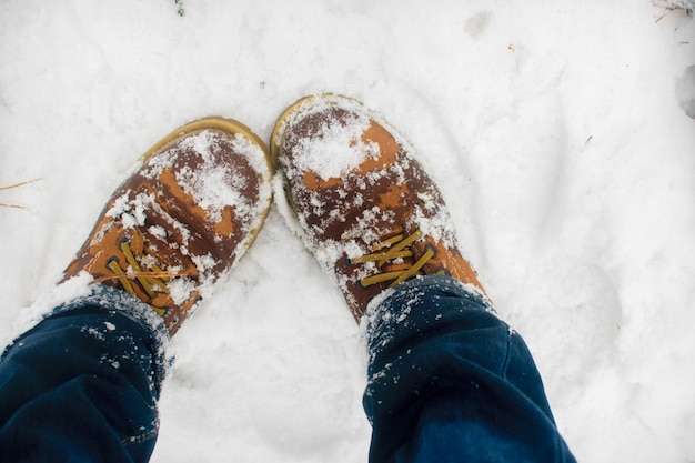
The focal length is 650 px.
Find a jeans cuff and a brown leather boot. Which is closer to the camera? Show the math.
Jeans cuff: at (417, 310), depth: about 46.2 cm
Brown leather boot: at (362, 199), depth: about 55.0 cm
Compare the depths: 46.2 < 55.0
Answer: jeans cuff
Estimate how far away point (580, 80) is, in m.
0.557
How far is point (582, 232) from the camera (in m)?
0.576
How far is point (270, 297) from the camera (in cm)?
57.7
